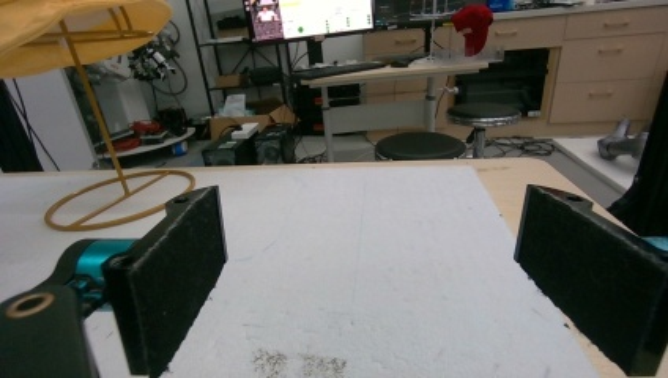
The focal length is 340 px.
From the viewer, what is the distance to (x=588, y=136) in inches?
92.60

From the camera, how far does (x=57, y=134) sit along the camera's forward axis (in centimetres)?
216.2

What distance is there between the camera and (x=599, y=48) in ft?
7.161

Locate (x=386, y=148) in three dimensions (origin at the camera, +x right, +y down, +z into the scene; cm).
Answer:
(18.4, -13.7, 118.9)

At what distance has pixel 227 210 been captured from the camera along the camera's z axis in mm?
355

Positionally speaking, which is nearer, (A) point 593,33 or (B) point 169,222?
(B) point 169,222

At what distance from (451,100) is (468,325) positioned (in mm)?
2455

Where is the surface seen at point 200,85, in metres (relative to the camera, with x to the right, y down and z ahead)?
(-1.264, -0.976, 3.248)

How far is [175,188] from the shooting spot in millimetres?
424

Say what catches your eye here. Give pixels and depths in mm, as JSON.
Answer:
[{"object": "hat brim", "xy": [71, 27], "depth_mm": 309}]

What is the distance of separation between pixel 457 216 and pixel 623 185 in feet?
5.976

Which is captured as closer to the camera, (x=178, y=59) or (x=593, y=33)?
(x=593, y=33)

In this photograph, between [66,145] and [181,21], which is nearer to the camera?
[66,145]

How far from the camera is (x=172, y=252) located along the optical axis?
71 mm

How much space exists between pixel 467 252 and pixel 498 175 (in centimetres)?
21.4

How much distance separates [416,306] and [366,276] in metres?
0.042

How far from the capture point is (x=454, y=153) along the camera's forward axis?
1.123 m

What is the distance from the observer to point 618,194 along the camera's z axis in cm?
161.0
